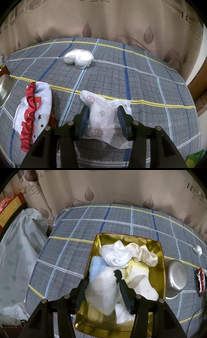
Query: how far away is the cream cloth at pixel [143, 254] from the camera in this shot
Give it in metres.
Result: 0.154 m.
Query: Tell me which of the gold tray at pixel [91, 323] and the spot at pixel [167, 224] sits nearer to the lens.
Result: The gold tray at pixel [91, 323].
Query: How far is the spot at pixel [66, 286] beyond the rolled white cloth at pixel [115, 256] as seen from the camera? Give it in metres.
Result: 0.036 m.
